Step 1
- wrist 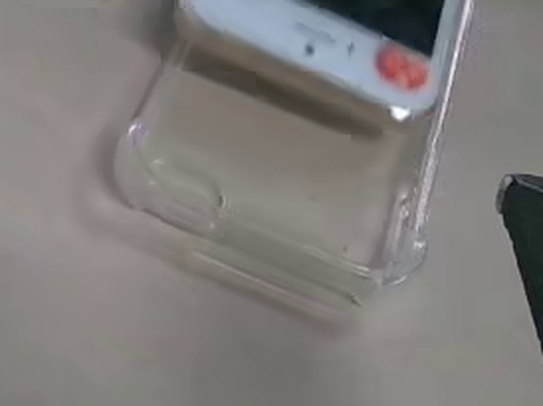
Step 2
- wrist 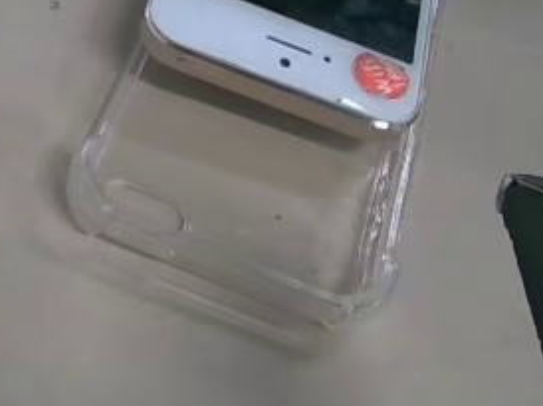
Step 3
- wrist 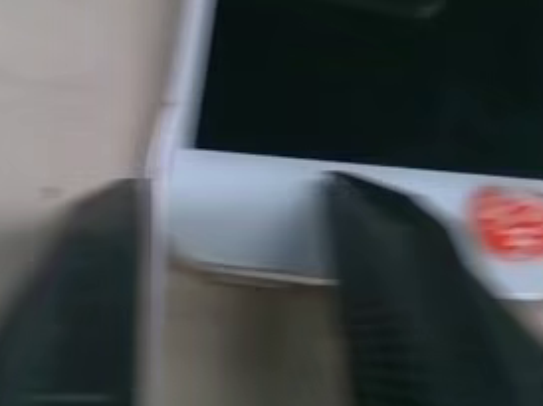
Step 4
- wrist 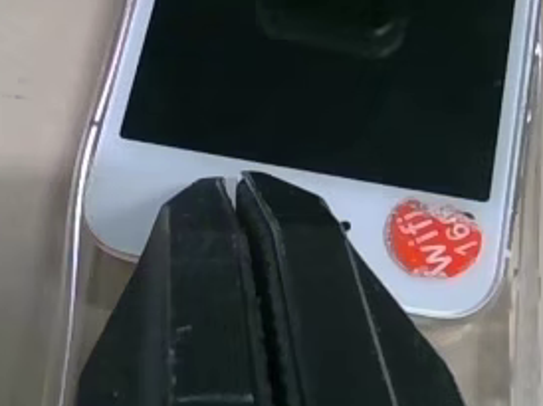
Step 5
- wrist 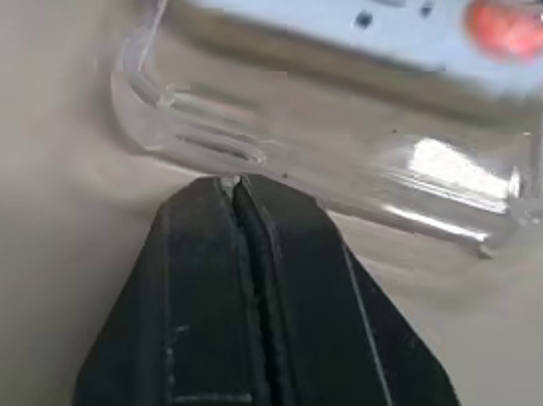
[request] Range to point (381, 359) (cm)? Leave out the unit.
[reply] 6.5
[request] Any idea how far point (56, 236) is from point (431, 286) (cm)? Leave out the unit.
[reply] 4.9
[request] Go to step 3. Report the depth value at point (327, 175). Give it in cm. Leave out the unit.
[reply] 10.1
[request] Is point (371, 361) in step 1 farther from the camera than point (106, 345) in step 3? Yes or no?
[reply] Yes.
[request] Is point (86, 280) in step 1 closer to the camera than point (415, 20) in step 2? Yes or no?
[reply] Yes.
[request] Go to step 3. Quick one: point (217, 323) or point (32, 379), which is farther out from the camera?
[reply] point (217, 323)
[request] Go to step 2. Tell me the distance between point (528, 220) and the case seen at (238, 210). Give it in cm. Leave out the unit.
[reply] 5.6
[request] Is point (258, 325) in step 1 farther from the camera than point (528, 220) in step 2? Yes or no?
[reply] Yes.
